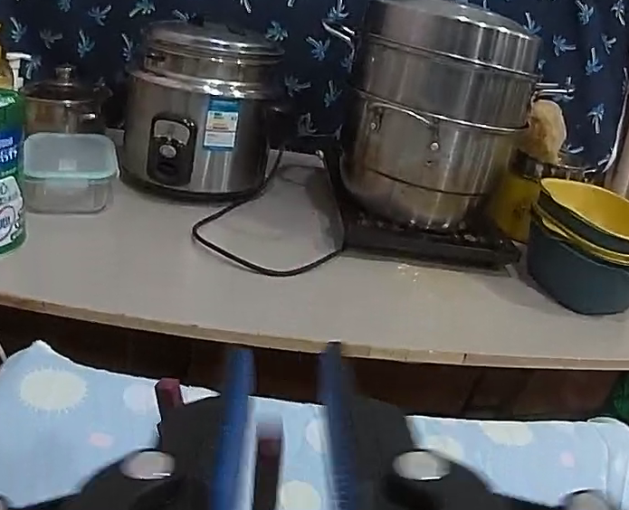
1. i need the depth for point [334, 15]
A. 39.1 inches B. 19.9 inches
A
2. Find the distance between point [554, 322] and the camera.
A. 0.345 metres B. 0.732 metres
B
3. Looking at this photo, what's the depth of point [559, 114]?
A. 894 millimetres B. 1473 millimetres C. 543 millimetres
A
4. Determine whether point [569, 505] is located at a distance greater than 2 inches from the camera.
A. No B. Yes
B
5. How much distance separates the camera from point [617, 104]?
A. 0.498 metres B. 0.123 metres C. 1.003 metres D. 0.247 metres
C
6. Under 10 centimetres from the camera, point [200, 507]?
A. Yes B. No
A
